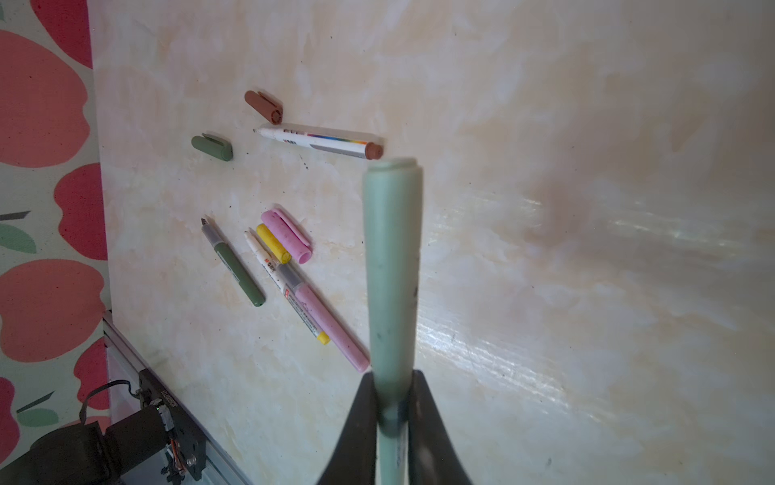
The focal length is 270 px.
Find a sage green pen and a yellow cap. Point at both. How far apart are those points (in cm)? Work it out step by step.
Sage green pen: pixel (222, 248), depth ~ 28.0 cm
Yellow cap: pixel (262, 229), depth ~ 24.0 cm
Offset in the image plane ~ 6.4 cm
Depth offset = 28.0 - 24.0 = 4.0 cm
Straight-line distance = sqrt(offset in the image plane**2 + depth offset**2) = sqrt(6.4**2 + 4.0**2) = 7.5 cm
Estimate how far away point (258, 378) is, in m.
0.285
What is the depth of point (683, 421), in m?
0.117
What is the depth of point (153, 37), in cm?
32.8
